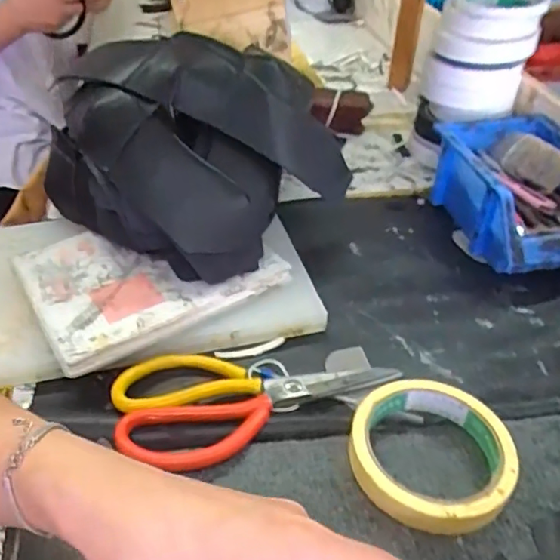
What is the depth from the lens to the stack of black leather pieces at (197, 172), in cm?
51.5
